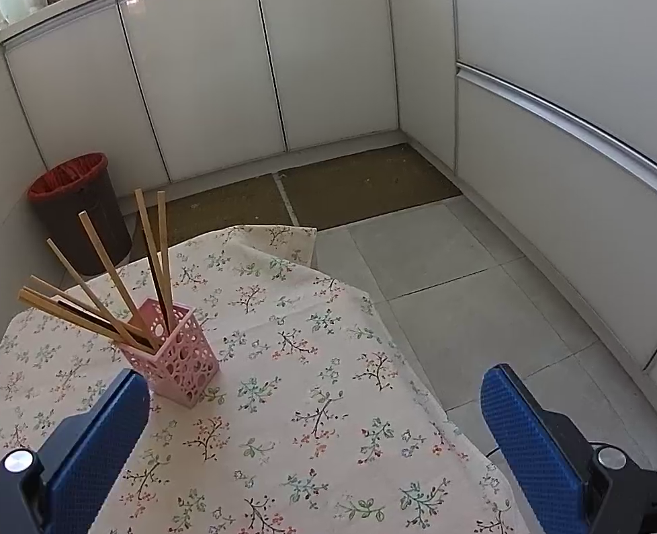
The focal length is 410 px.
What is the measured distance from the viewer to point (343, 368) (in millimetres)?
465

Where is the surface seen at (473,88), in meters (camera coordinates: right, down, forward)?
(0.348, -0.420, 0.876)

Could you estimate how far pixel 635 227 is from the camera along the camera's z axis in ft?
1.728

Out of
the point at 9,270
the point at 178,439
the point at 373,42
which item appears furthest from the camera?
the point at 373,42

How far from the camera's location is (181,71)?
42.67 inches

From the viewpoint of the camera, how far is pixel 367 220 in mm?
1145

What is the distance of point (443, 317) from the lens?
0.850 metres

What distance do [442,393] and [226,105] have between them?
3.355ft

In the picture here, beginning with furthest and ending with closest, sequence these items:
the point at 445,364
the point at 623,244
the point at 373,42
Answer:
the point at 373,42 → the point at 445,364 → the point at 623,244

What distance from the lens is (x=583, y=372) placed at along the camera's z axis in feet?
2.239

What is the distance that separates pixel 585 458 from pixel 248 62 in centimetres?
128.0

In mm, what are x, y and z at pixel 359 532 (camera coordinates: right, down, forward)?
(30, 241, 319)

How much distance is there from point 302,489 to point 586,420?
0.552 m

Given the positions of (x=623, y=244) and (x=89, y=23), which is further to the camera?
(x=89, y=23)

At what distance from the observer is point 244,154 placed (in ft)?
4.341

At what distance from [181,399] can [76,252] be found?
0.864 meters

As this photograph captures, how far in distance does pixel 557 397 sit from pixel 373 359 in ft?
1.426

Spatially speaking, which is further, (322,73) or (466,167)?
(322,73)

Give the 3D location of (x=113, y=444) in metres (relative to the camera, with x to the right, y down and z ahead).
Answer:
(-0.053, 0.045, 0.087)

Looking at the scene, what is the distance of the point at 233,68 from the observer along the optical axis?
3.695ft

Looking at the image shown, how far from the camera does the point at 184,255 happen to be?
2.129 feet

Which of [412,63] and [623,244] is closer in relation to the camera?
[623,244]
